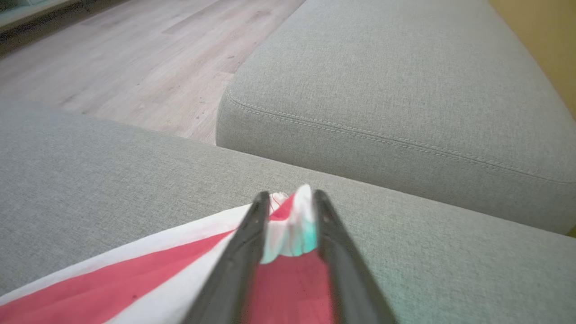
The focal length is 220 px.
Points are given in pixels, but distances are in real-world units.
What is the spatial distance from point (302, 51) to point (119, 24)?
175.1 cm

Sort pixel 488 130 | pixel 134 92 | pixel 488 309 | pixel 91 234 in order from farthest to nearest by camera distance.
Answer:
pixel 134 92, pixel 488 130, pixel 91 234, pixel 488 309

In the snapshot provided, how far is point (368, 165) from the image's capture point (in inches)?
11.92

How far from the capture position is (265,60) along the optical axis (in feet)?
1.207

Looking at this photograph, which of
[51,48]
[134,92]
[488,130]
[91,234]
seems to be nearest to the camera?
[91,234]

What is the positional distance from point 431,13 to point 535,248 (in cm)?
53.2

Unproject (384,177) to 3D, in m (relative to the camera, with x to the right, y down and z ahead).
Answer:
(0.131, -0.003, 0.301)

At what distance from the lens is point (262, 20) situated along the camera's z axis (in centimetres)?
140.8

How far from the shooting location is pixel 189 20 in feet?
4.638

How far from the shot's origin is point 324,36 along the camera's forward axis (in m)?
0.393

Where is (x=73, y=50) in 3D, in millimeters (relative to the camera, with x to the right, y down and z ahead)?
(-1236, -746, 1206)

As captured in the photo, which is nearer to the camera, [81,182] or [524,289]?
[524,289]

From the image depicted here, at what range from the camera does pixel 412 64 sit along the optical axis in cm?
33.4

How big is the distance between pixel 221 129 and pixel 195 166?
0.544ft

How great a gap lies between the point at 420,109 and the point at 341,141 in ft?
0.361

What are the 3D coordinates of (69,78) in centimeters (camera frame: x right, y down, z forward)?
(-105.4, -48.6, 101.9)

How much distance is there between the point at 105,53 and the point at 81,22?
0.701m

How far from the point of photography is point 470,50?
0.377 metres

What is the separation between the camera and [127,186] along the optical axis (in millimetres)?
192

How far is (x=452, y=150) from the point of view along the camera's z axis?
27.2cm

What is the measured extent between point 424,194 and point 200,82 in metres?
0.987

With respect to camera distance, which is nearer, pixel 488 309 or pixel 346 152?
pixel 488 309

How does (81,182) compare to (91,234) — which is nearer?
(91,234)
